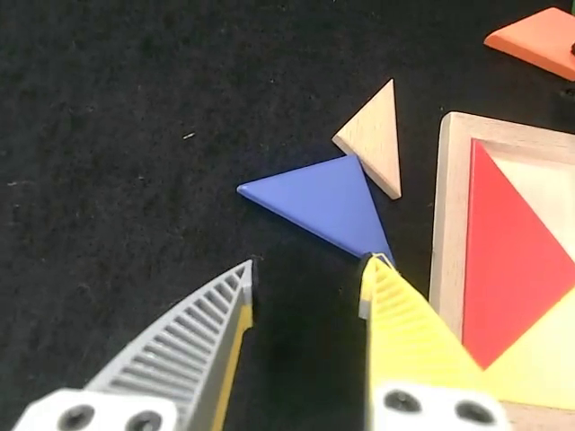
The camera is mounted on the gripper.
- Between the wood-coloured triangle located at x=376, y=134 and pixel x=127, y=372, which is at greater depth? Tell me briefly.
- Probably the wood-coloured triangle located at x=376, y=134.
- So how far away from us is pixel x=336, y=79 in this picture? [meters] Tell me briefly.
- About 0.171m from the camera.
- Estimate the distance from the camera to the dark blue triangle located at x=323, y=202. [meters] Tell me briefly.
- It's 0.152m away.
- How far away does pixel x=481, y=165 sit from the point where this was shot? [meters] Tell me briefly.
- Around 0.166m.
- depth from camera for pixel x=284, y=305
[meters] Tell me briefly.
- About 0.151m.
